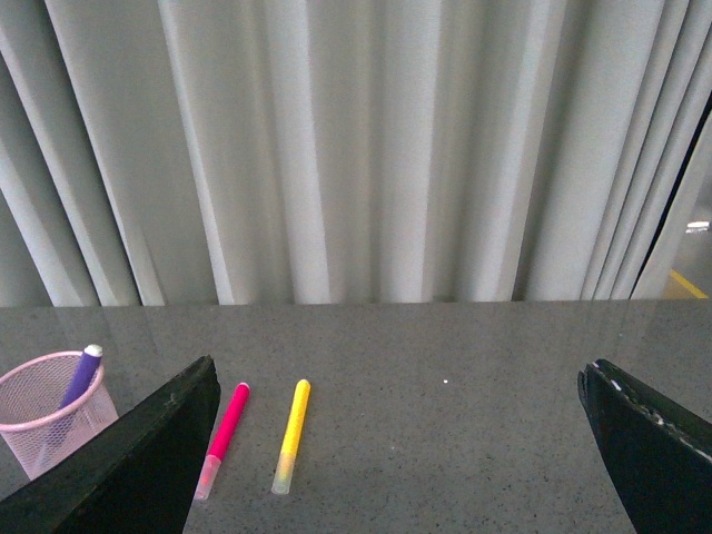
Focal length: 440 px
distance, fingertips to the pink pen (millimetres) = 374
